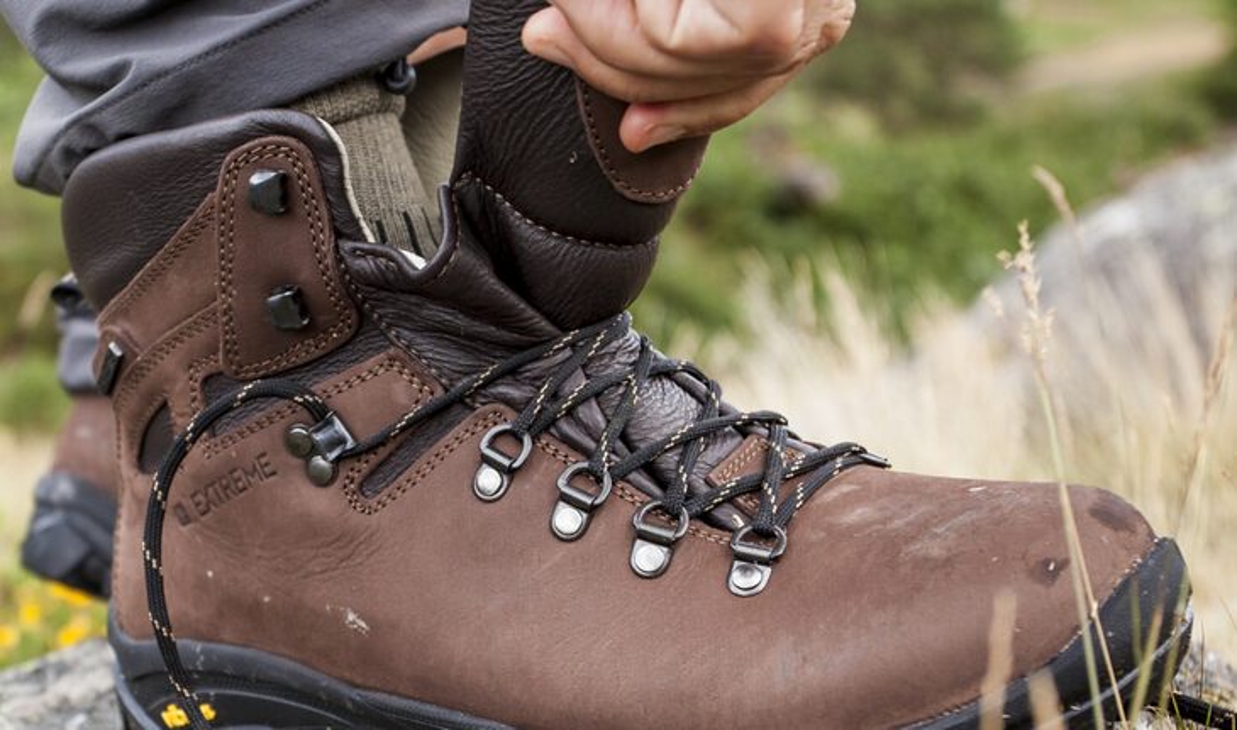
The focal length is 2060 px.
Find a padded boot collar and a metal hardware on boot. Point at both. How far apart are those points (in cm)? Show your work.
Padded boot collar: at (170, 192), depth: about 67.7 cm
Metal hardware on boot: at (656, 541), depth: about 64.0 cm
Gap across the image: about 19.5 cm
Depth gap = 67.7 - 64.0 = 3.7 cm
Distance = sqrt(gap across the image^2 + depth gap^2) = sqrt(19.5^2 + 3.7^2) = 19.8 cm
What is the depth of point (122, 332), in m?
0.70
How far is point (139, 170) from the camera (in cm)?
68.0
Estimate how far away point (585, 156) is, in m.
0.63
